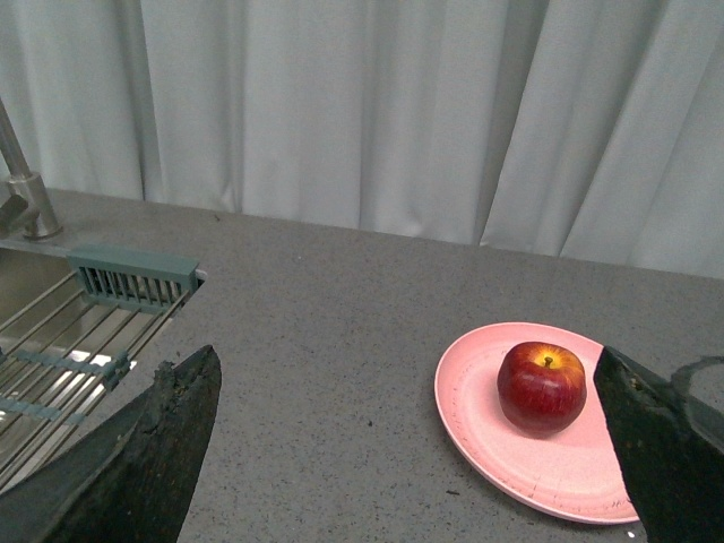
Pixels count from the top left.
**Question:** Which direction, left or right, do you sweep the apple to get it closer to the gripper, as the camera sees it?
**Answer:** left

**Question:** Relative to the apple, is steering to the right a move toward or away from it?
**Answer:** toward

